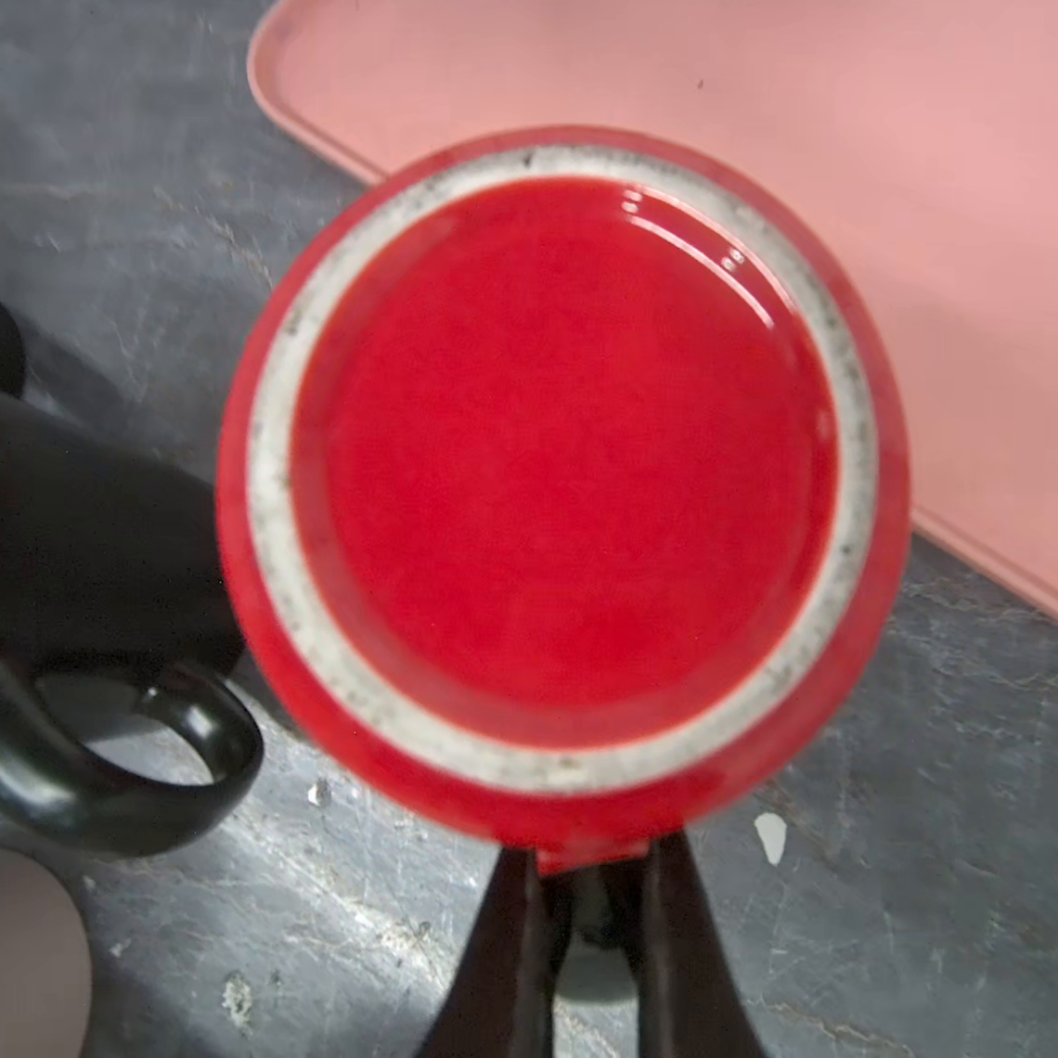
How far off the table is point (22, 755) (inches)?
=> It's 3.2 inches up.
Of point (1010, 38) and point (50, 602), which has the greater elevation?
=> Point (50, 602) is higher.
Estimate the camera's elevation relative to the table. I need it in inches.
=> The camera is at 8.0 inches.
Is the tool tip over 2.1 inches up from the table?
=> Yep.
